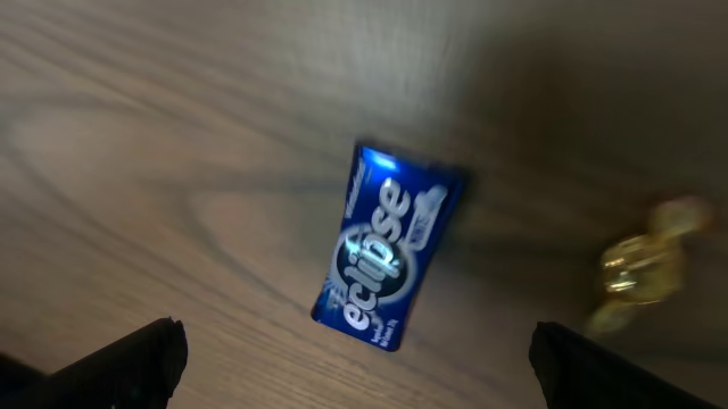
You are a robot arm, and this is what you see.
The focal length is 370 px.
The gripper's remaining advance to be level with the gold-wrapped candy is 1.2 in.
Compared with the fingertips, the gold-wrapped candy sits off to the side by 3.6 in to the right.
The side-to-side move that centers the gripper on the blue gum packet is 0.3 in to the right.
